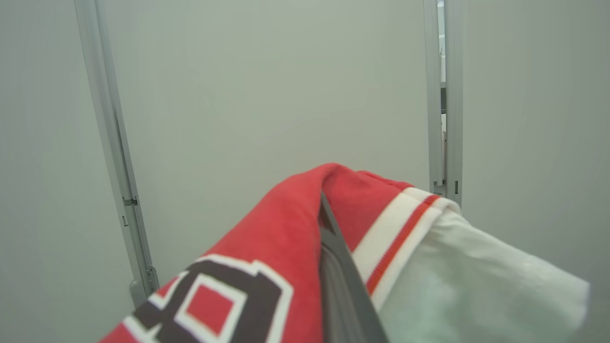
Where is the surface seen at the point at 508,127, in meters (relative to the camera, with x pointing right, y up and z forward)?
(0.500, 0.109, 0.655)

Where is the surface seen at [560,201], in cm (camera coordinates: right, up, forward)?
(63.2, -7.6, 65.2)

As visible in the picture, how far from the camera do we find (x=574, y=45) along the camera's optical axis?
1.953 feet

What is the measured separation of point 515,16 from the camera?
613 mm

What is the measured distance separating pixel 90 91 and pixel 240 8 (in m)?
0.486

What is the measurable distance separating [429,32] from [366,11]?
16.6 cm

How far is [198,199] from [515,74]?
0.942 metres

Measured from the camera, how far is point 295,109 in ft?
2.460

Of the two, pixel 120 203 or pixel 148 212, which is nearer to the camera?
pixel 120 203

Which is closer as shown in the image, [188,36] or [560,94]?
[560,94]

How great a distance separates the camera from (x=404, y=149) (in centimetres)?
71.5

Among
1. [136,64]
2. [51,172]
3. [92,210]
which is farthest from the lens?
[136,64]

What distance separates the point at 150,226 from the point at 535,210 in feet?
3.812

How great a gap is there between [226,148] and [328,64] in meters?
0.387

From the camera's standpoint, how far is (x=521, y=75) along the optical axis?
631mm

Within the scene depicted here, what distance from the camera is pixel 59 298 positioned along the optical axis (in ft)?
1.984

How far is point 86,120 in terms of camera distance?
2.284 feet

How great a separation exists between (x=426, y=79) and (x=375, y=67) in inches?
5.15

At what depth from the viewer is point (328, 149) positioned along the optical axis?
2.467 feet

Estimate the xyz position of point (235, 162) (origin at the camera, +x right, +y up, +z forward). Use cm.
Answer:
(-21.6, 2.9, 81.2)

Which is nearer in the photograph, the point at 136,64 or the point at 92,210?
the point at 92,210

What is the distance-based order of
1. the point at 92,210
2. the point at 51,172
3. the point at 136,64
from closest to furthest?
1. the point at 51,172
2. the point at 92,210
3. the point at 136,64

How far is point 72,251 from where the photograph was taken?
2.108 feet
